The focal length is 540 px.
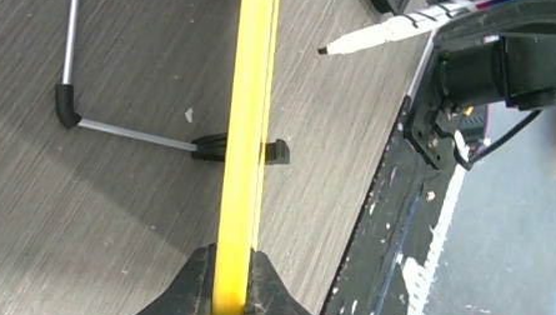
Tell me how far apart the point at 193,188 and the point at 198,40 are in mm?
106

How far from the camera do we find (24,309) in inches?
11.10

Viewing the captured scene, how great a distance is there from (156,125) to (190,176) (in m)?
0.042

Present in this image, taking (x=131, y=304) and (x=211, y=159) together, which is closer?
(x=131, y=304)

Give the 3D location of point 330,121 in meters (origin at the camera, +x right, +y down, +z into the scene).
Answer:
(0.044, -0.030, 0.480)

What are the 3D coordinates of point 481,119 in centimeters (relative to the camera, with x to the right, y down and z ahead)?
(24.0, -4.4, 66.8)

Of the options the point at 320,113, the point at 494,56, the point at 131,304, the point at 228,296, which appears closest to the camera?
the point at 228,296

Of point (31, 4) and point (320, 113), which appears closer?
point (31, 4)

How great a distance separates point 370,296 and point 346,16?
257mm

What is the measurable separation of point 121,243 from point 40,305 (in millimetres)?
61

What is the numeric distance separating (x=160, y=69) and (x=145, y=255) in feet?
0.409

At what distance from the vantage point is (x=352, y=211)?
19.27 inches

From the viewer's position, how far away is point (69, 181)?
309 millimetres

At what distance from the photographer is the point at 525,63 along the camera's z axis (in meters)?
0.514

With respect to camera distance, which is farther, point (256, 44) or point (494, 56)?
point (494, 56)

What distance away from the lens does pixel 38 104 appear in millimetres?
302

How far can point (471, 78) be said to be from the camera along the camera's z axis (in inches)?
22.42

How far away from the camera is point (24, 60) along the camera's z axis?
0.299m

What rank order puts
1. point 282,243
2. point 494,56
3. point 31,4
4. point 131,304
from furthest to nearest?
point 494,56
point 282,243
point 131,304
point 31,4

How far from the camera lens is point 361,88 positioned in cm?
51.8

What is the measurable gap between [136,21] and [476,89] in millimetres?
364

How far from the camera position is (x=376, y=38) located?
0.807 feet

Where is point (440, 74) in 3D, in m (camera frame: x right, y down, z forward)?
(0.170, -0.087, 0.595)
